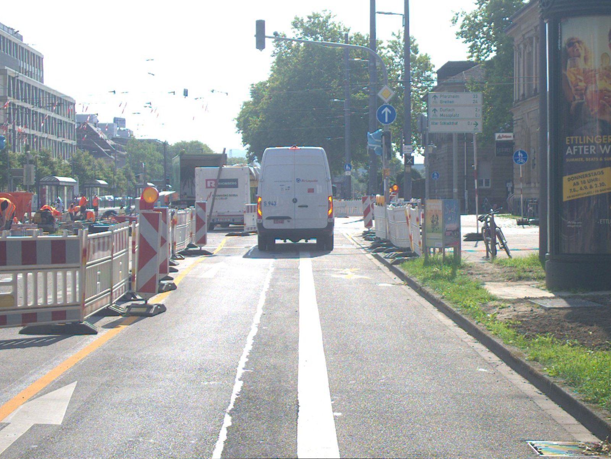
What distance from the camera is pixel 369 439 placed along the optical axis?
323 inches

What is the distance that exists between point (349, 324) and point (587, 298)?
304cm

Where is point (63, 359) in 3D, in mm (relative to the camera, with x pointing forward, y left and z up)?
(11815, 2182, -1160)

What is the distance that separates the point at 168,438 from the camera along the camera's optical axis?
8223 millimetres

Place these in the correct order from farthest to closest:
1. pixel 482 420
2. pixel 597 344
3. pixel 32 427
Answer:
pixel 597 344
pixel 482 420
pixel 32 427

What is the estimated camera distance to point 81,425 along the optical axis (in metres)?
8.51

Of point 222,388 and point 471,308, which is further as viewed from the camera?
point 471,308

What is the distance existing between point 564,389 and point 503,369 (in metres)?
1.74

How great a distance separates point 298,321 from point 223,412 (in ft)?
20.4

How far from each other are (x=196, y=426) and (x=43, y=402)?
141 centimetres

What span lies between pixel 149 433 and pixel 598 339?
18.8 ft

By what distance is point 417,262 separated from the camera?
80.2 feet

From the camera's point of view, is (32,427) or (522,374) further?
(522,374)

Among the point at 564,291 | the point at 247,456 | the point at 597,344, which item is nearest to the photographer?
the point at 247,456

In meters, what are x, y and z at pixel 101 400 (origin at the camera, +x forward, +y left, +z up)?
(9.60, 1.50, -1.24)

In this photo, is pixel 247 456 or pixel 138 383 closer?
pixel 247 456

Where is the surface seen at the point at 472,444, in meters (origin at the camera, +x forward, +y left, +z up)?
(8.23, -1.05, -1.34)

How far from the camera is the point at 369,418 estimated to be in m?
9.02

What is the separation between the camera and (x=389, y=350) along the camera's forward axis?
1281 centimetres

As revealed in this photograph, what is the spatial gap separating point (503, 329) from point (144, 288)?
6.48 metres

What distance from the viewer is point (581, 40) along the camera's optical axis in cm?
1892

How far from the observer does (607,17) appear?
18.7 m

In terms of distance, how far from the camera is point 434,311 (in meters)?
16.9
